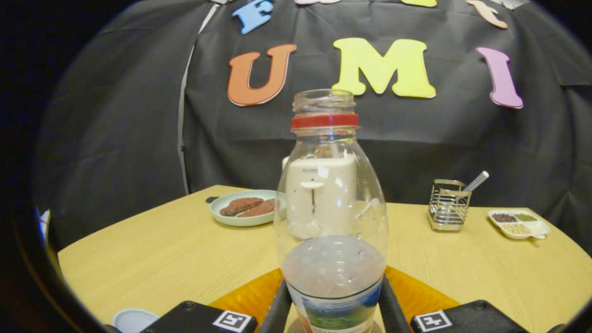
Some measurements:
Check which of the surface at (271, 140) and the surface at (283, 218) is farther from the camera. Answer: The surface at (271, 140) is the more distant one.
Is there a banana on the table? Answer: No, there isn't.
Along the viewing direction, how far away is the juice bottle at (330, 230)? Use cm. Answer: Roughly 8.4 cm from the viewpoint.
Distance to the surface at (193, 165) exceeds distance to the surface at (487, 232) by how much? Use cm. Answer: 65.8 cm, approximately.
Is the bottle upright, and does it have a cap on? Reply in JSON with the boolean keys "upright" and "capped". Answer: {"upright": true, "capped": false}
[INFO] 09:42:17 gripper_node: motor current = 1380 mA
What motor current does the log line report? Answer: 1380 mA
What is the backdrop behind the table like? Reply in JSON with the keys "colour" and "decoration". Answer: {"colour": "black", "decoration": "colourful letters"}
Ranking the surface at (234, 320) and the surface at (222, 133) by distance from the camera, which comes out farther? Answer: The surface at (222, 133), it's more distant.
